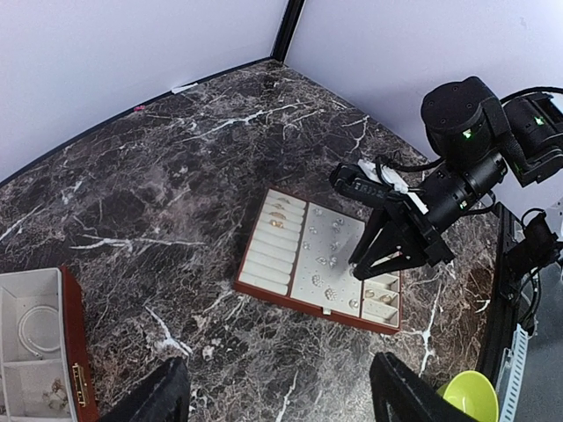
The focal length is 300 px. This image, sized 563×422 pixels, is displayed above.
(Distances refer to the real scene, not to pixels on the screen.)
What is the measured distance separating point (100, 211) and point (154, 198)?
0.248 feet

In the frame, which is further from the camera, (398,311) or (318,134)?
(318,134)

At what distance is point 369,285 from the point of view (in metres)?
0.366

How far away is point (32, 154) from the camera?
37.2 cm

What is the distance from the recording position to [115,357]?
25.5 cm

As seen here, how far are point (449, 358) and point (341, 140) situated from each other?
17.11 inches

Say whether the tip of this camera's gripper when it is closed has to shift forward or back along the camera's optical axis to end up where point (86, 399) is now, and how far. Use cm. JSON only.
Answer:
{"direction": "forward", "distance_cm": 9.6}

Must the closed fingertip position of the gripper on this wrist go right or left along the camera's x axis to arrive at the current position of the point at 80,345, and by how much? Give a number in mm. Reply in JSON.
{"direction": "left", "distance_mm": 190}

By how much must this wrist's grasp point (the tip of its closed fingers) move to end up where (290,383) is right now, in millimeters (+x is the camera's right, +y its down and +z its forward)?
(15, 129, 196)

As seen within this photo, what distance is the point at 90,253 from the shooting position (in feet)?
1.025

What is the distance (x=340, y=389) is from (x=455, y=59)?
0.677 metres

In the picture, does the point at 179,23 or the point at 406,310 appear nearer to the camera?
the point at 406,310

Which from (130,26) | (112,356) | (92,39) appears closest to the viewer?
(112,356)

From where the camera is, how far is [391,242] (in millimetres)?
287

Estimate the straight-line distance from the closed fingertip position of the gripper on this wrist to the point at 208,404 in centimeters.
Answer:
22.3

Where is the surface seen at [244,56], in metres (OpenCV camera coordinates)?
(-0.074, -0.395, 0.695)

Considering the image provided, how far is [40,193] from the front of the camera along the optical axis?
334 mm

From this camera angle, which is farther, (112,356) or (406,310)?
(406,310)

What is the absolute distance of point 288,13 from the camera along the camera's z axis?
68.4cm

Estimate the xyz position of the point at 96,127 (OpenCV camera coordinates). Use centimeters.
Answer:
(-30.5, -14.5, 44.3)

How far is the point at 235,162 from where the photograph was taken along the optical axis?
462 millimetres

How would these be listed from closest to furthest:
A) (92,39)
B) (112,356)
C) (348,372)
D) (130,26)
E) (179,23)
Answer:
(112,356) < (348,372) < (92,39) < (130,26) < (179,23)

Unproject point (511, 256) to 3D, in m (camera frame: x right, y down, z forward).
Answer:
(0.476, 0.088, 0.471)

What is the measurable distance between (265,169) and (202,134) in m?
0.123

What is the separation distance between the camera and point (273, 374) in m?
0.291

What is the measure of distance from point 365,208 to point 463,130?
0.912 feet

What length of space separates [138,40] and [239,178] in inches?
11.78
